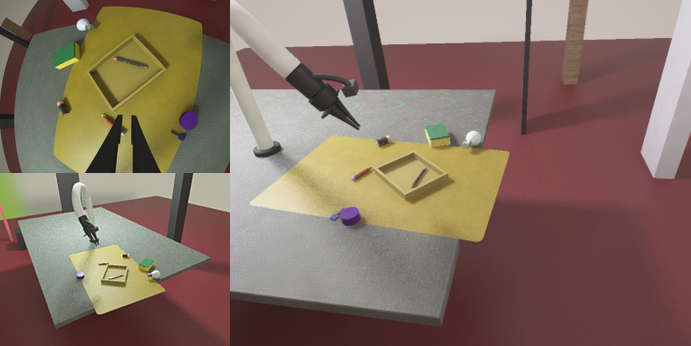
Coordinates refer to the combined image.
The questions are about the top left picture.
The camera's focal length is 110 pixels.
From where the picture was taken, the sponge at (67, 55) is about 35.4 cm away.
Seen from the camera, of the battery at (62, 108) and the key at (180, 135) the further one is the battery.
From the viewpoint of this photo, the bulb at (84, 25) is 35.2 cm away.
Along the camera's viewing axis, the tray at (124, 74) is 31.2 cm out.
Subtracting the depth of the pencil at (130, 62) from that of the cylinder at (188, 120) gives -8.3 cm.
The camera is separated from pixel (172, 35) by 28.7 cm.
